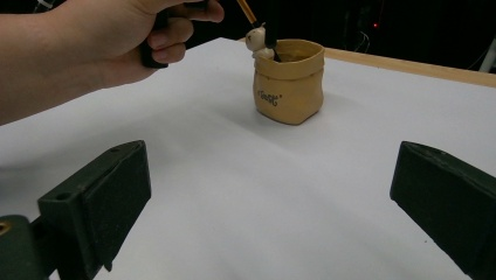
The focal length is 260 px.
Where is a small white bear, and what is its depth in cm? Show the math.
Position in the image: (255, 36)
Edges: (252, 29), (263, 56)
Apparent size = √((263 - 252)² + (56 - 29)²) = 29 px
True size ≈ 3.0 cm
Depth = focal length × true size / apparent size = 260 × 3.0 / 29 = 26.9 cm
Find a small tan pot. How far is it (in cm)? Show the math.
Position in the image: (288, 96)
Edges: (254, 80), (321, 83)
Apparent size = √((321 - 254)² + (83 - 80)²) = 67 px
True size ≈ 7.5 cm
Depth = focal length × true size / apparent size = 260 × 7.5 / 67 = 29.1 cm
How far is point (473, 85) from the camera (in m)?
0.31
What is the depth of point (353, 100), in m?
0.32
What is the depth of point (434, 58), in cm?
140.3
